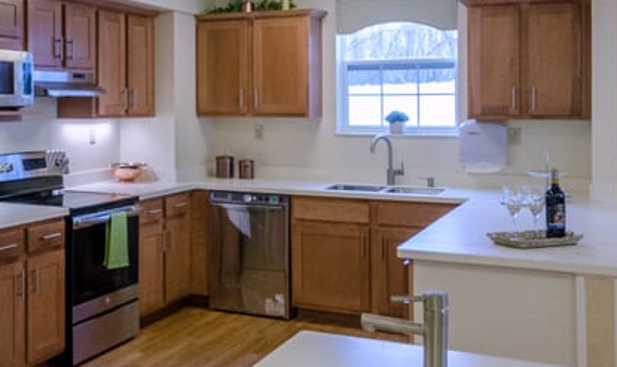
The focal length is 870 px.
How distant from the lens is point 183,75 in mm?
6494

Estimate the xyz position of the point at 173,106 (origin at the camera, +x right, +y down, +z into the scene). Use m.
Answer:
(-0.99, -0.56, 6.37)

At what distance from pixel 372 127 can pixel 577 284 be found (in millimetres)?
3501

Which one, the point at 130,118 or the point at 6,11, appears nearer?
the point at 6,11

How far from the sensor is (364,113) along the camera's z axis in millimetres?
6684

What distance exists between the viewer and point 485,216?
4.52m

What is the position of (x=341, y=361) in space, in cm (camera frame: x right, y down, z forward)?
(8, 42, 207)

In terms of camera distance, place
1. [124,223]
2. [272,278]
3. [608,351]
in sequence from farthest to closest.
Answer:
[272,278], [124,223], [608,351]

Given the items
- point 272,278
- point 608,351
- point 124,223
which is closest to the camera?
point 608,351

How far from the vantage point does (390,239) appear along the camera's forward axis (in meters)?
5.84

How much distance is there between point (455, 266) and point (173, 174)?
3.32 meters

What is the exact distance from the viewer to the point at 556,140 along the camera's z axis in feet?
20.1

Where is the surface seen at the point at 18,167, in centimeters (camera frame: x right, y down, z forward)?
(-176, -11, 516)

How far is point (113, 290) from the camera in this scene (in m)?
5.11

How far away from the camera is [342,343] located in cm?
225

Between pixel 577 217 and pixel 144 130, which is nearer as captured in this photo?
pixel 577 217

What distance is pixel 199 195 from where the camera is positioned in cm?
631

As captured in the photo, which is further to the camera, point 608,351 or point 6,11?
point 6,11

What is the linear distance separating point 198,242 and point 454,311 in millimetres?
3177

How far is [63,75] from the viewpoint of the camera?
5067mm

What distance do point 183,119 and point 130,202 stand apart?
1369mm

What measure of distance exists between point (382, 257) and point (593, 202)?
4.19 feet

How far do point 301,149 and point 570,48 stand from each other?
1.98m
